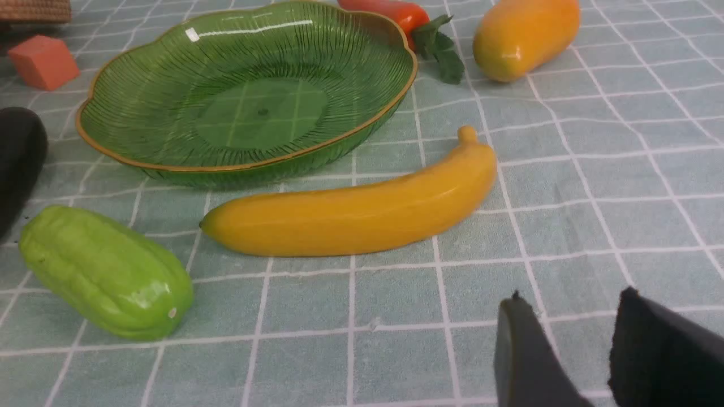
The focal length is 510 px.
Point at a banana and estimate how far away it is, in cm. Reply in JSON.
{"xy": [350, 218], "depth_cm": 27.3}
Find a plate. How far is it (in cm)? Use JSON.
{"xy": [244, 107], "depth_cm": 42.6}
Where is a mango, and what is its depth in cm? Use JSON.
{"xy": [523, 34], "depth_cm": 38.7}
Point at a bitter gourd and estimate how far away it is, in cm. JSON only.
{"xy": [107, 271], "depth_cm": 24.5}
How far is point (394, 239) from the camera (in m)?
0.281
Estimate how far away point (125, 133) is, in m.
0.383
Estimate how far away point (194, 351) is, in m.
0.257
